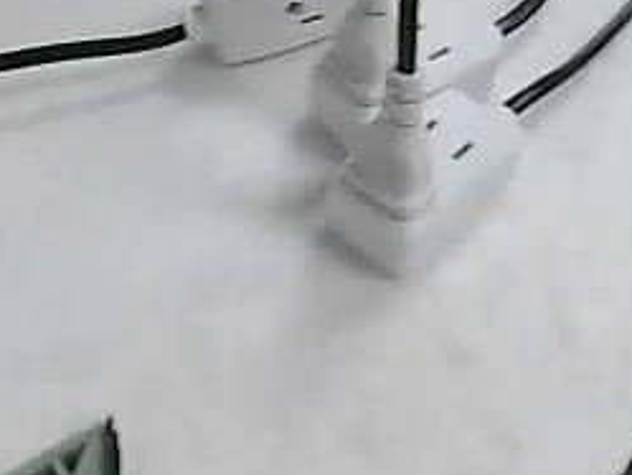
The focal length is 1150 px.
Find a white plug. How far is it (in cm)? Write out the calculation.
Location: (427, 163)
Opposite edges: (358, 143), (482, 208)
Size in pixels = √((482 - 358)² + (208 - 143)²) = 140 px
Real size ≈ 3.3 cm
Distance from the camera = focal length × real size / size in pixels = 1150 × 3.3 / 140 = 27.1 cm
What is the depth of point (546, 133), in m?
0.28
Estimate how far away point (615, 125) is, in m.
0.28
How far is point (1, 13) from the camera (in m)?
0.31
